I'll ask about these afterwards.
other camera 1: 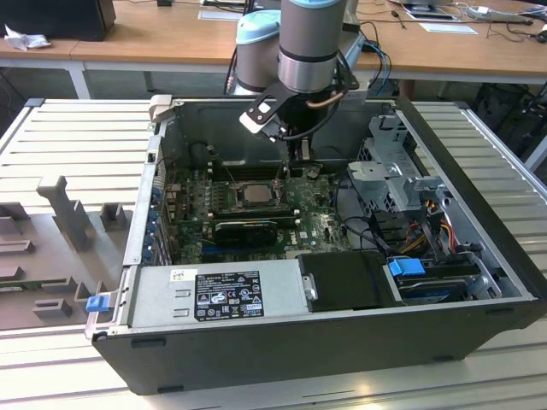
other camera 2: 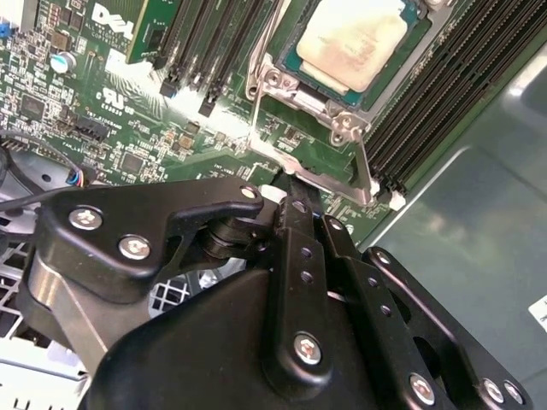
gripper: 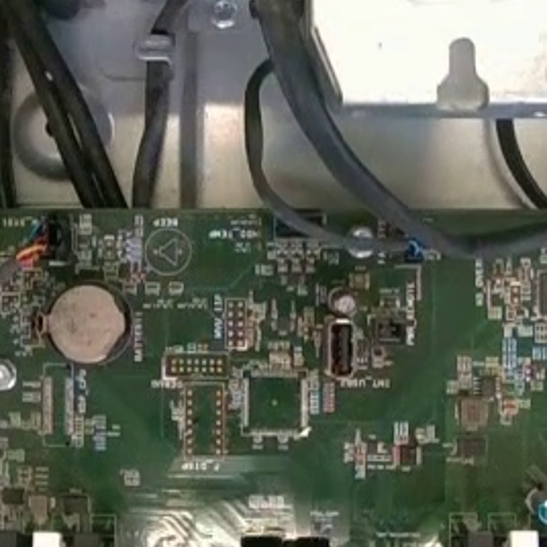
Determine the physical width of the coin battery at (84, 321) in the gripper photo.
~22 mm

